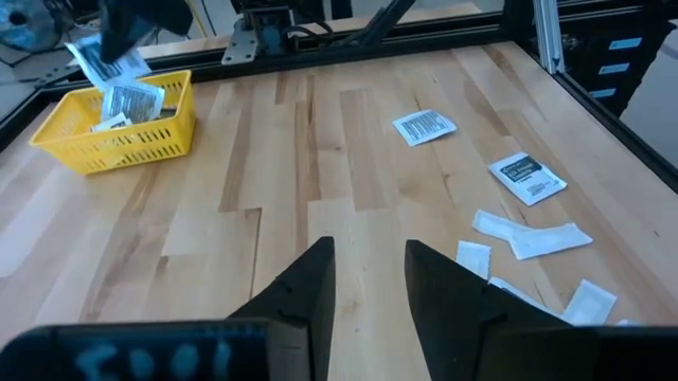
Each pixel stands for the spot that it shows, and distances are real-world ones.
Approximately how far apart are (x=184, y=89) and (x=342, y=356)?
33.4 centimetres

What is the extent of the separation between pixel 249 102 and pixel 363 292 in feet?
1.060

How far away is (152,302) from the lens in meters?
0.268

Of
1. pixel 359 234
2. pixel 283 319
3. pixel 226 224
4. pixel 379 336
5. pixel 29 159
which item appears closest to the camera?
pixel 283 319

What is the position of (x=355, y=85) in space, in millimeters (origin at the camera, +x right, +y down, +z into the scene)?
(18, -149, 470)

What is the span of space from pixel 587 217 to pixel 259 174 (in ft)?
0.997

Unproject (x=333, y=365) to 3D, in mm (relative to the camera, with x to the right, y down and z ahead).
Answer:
(-6, 112, 222)

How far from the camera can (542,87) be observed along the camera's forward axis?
1.380 ft

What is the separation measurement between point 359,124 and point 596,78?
45.3cm

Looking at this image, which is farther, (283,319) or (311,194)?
(311,194)

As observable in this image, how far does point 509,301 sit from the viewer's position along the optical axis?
2.64 inches

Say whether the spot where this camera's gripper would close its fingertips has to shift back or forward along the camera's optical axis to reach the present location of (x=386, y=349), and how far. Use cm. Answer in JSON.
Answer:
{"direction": "forward", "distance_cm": 11.6}

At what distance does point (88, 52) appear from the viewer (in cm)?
33.4

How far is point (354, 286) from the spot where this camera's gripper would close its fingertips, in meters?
0.159

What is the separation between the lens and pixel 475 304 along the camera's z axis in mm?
66

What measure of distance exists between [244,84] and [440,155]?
31.3 cm

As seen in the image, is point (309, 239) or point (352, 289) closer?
point (352, 289)

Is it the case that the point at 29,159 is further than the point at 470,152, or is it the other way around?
the point at 29,159

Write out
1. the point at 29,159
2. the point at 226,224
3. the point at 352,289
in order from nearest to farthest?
the point at 352,289 → the point at 226,224 → the point at 29,159

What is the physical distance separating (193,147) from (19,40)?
3805 mm

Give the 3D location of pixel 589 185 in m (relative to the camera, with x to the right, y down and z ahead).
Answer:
(0.222, -0.007, 0.304)

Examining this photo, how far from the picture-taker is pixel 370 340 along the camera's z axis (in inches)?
9.10

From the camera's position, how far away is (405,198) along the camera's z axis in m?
0.316

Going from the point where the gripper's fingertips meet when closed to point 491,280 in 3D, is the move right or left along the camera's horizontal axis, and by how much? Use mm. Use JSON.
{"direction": "right", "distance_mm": 99}

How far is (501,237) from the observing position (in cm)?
27.7

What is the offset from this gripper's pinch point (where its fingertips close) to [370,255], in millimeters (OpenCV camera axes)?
(13, 31, 168)

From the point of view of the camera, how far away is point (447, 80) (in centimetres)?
45.2
